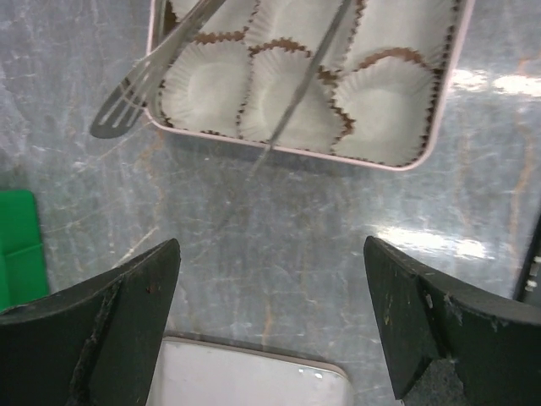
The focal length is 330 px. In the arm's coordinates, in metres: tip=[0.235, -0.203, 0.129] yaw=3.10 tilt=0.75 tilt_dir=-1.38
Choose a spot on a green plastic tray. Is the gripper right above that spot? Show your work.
Green plastic tray: at (23, 275)
Where the gripper would land: (304, 205)
Offset right in the image ≈ -0.241 m
Offset up in the image ≈ -0.063 m
Image right, in the arm's axes = (cos(yaw), sin(yaw)) = (cos(3.10), sin(3.10)) = (-0.999, 0.042)
Image up, in the arm's axes = (-sin(yaw), cos(yaw)) = (-0.042, -0.999)
Move = offset right × image right + offset up × image up = -0.241 × (-0.999, 0.042) + (-0.063) × (-0.042, -0.999) = (0.243, 0.053) m
Target = tip + move = (0.235, -0.203) + (0.243, 0.053) = (0.478, -0.150) m
Length of the move = √(0.243² + 0.053²) = 0.249 m
Lined up (within 0.02 m)? 0.249 ≥ 0.02, so no
